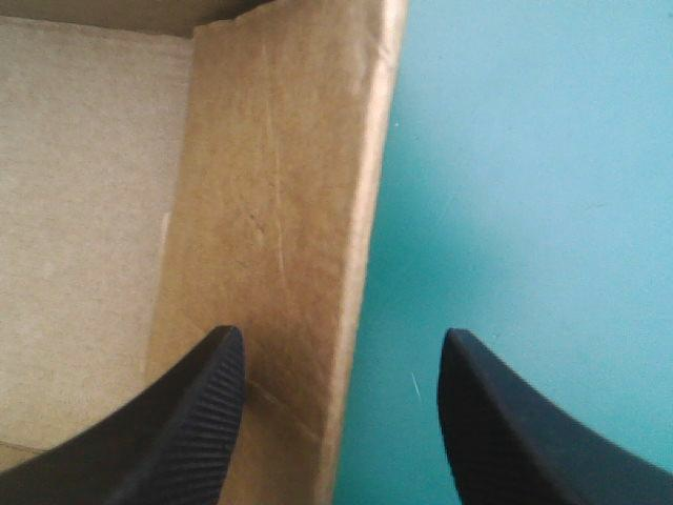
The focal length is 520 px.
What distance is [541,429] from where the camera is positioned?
0.079 metres

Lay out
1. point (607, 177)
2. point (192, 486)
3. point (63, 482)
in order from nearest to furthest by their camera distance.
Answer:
point (63, 482) < point (192, 486) < point (607, 177)

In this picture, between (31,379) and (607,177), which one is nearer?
(607,177)

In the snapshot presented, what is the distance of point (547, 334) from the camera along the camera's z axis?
0.642 feet

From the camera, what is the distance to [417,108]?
0.190m

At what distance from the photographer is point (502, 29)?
182mm

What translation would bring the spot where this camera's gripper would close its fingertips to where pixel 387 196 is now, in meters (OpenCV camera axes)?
(0.018, -0.044, 0.074)

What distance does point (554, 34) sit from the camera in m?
0.180

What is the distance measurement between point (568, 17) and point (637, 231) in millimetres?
79

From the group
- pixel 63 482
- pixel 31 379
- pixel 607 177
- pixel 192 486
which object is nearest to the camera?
pixel 63 482

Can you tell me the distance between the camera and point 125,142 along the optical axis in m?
0.204

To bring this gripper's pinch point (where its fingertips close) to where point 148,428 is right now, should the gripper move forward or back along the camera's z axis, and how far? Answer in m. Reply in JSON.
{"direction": "back", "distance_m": 0.045}

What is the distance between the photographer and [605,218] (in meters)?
0.188

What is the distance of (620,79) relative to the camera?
0.591ft

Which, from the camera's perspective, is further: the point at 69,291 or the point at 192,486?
the point at 69,291

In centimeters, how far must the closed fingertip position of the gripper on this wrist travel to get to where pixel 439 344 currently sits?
8.9

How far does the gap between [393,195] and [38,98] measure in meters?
0.144

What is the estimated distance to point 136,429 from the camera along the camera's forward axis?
3.02 inches

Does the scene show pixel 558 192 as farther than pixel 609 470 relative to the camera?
Yes

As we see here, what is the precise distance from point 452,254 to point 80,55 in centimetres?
16.2

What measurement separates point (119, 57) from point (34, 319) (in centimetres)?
11.2

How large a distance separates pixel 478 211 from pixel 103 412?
0.566 feet

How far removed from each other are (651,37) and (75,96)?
0.689ft

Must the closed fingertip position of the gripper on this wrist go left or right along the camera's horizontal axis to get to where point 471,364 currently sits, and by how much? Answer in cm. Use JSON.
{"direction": "right", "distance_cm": 2.5}

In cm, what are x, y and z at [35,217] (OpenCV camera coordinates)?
(-12.1, -0.4, 21.1)

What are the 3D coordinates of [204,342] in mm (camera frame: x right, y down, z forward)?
(-27, 24, 108)

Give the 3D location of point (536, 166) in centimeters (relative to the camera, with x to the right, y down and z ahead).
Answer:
(7.3, -2.2, 18.8)
